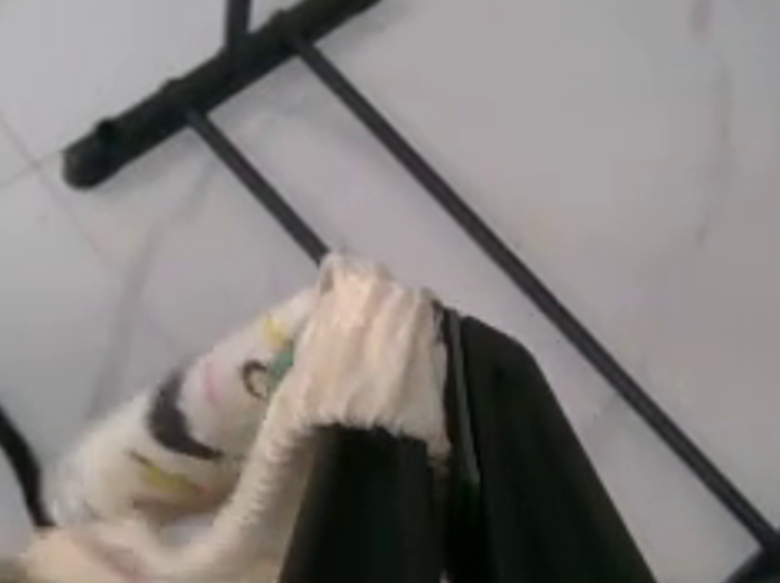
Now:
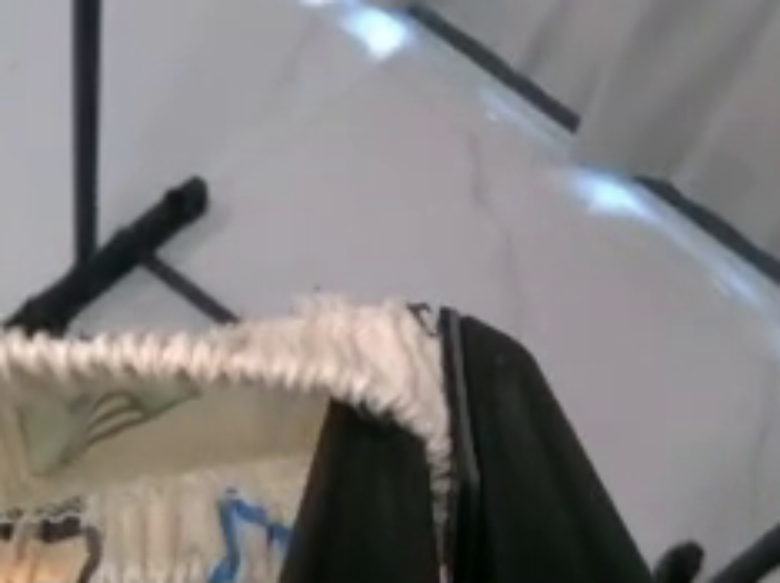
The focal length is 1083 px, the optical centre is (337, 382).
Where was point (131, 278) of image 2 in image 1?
[285, 69]
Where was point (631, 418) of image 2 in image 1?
out of view
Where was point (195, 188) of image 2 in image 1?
out of view
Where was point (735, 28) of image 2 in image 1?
out of view
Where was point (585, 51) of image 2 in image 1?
out of view
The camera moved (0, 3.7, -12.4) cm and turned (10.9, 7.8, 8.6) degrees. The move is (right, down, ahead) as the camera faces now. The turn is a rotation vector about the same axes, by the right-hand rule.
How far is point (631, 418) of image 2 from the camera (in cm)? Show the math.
Same point in image 1: out of view, so can't triangulate
Estimated depth ≈ 131.9 cm
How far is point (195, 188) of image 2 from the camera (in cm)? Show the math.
Same point in image 1: out of view, so can't triangulate
Estimated depth ≈ 131.9 cm
